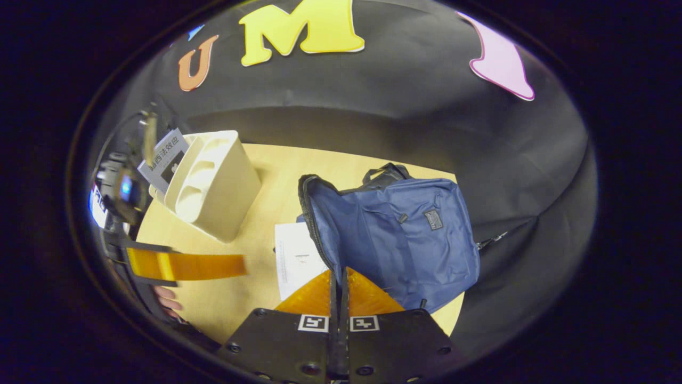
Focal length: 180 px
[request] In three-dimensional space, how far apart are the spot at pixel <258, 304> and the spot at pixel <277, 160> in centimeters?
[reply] 49.4 cm.
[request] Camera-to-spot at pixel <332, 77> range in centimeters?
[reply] 30.2 cm.
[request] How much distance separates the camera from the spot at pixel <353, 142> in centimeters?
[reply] 50.0 cm.
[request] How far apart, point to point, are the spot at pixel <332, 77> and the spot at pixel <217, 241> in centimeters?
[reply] 56.0 cm.
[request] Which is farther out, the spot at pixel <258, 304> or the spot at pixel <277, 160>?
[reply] The spot at pixel <277, 160>.
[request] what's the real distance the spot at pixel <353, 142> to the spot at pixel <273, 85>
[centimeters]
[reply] 31.5 cm.
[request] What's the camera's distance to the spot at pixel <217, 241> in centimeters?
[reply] 39.2 cm.
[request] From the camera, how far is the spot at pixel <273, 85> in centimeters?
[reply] 34.9 cm.
